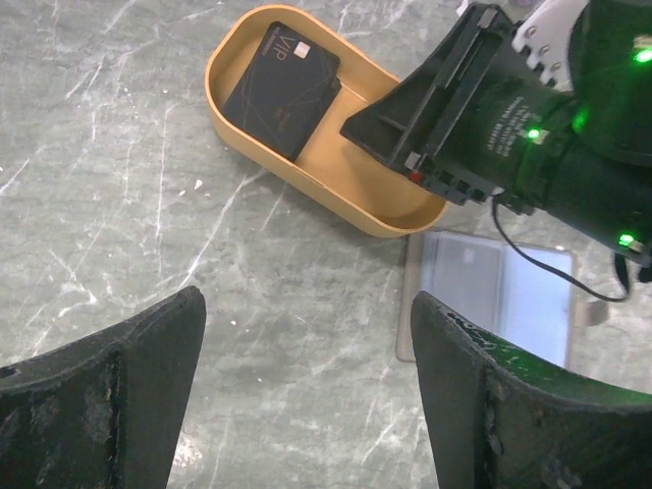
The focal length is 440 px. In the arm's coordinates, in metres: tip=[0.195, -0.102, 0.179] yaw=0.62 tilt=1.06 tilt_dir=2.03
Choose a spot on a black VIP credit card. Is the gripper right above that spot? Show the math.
Black VIP credit card: pixel (288, 87)
Where the gripper would land: (248, 305)
Offset right in the picture ≈ 0.018 m
Offset up in the picture ≈ 0.153 m
Picture right, in the arm's axes = (cos(yaw), sin(yaw)) = (cos(0.62), sin(0.62)) = (0.814, 0.581)
Picture up, in the arm's axes = (-sin(yaw), cos(yaw)) = (-0.581, 0.814)
Move = offset right × picture right + offset up × picture up = 0.018 × (0.814, 0.581) + 0.153 × (-0.581, 0.814) = (-0.074, 0.135) m
Goal = tip + move = (0.195, -0.102) + (-0.074, 0.135) = (0.121, 0.033) m
Length of the move = √((-0.074)² + 0.135²) = 0.154 m
Lined up (within 0.02 m)? 0.154 ≥ 0.02, so no
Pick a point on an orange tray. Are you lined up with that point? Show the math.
Orange tray: pixel (381, 203)
Where the gripper would land: (248, 305)
Offset right in the picture ≈ 0.100 m
Offset up in the picture ≈ 0.081 m
Picture right, in the arm's axes = (cos(yaw), sin(yaw)) = (cos(0.62), sin(0.62)) = (0.814, 0.581)
Picture up, in the arm's axes = (-sin(yaw), cos(yaw)) = (-0.581, 0.814)
Move = offset right × picture right + offset up × picture up = 0.100 × (0.814, 0.581) + 0.081 × (-0.581, 0.814) = (0.034, 0.124) m
Goal = tip + move = (0.195, -0.102) + (0.034, 0.124) = (0.229, 0.022) m
Length of the move = √(0.034² + 0.124²) = 0.129 m
Lined up (within 0.02 m)? 0.129 ≥ 0.02, so no
